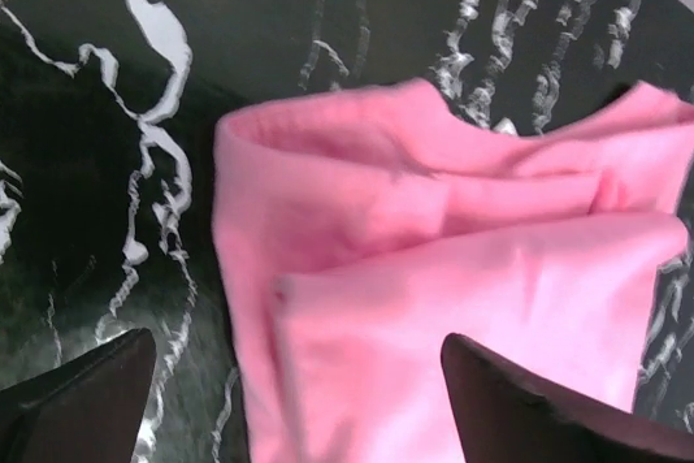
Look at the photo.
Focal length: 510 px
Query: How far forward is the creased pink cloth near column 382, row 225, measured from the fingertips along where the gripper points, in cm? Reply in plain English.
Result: The along-axis distance from the fingertips to the creased pink cloth near column 382, row 225 works out to 4.7 centimeters.
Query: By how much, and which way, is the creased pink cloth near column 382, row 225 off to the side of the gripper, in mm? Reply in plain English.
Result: Seen from the wrist camera, the creased pink cloth near column 382, row 225 is offset from the fingertips by 29 millimeters to the right.
